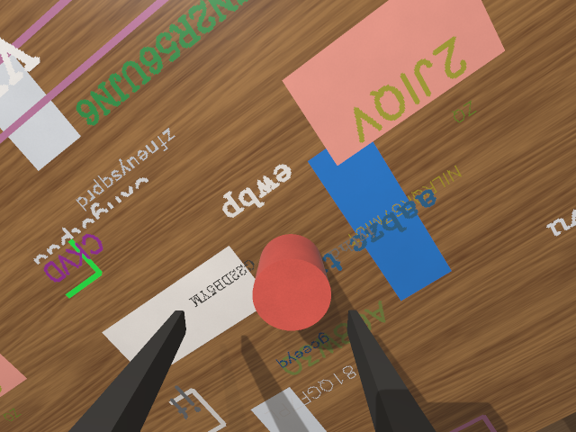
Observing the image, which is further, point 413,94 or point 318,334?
point 318,334

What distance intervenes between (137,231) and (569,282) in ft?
0.919

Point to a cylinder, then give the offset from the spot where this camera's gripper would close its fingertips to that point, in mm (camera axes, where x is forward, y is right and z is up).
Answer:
(291, 283), offset (-5, 13, 20)

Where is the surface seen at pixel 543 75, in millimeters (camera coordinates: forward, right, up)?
(163, 141, 78)

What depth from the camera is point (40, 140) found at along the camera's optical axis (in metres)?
0.171

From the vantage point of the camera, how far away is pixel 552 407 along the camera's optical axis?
21.6cm

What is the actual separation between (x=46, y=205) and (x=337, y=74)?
0.622 feet

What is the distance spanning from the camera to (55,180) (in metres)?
0.176

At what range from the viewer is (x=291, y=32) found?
158 millimetres

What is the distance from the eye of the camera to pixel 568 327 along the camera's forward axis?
0.200m

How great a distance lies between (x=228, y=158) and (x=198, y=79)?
4.5 centimetres

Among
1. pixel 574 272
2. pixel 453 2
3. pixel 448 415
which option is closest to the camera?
pixel 453 2

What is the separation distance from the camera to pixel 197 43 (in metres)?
0.159

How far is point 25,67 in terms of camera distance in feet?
0.530

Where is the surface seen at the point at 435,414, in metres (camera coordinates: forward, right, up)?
(0.217, 0.109, -0.146)

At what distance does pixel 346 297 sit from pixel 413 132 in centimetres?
11.0

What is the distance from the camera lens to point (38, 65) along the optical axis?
0.161 meters
